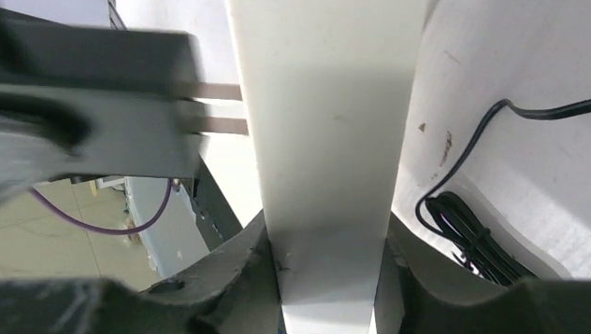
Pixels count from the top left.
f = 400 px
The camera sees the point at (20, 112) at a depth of 10.3 cm.
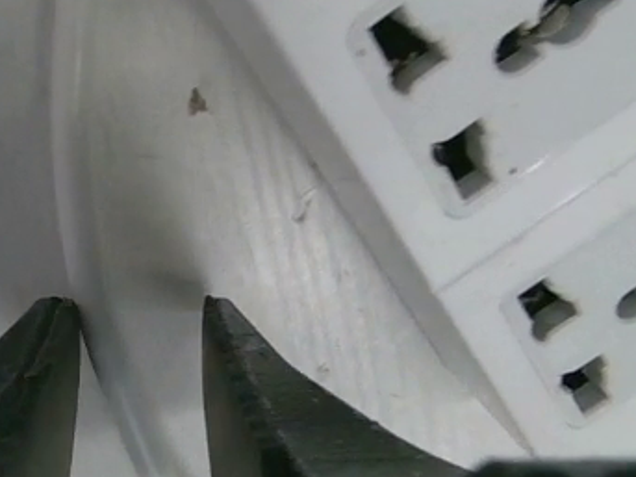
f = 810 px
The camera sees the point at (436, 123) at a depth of 10.8 cm.
